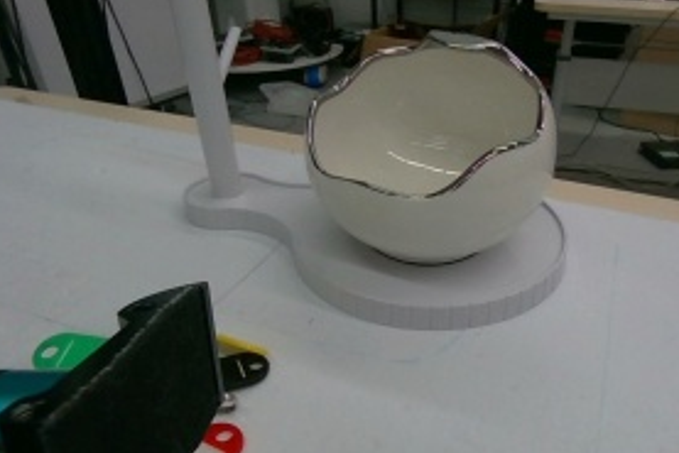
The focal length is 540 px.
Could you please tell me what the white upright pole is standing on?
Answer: A flat, curved white base
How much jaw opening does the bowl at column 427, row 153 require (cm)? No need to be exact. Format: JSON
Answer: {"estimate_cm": 12}
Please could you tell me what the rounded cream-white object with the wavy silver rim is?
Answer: A bowl
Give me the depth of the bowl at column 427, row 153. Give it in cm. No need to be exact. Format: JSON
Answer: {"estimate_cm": 33}
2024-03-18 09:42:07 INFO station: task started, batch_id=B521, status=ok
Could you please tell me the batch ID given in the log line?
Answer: B521
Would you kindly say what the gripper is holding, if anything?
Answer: Nothing, as far as can be seen
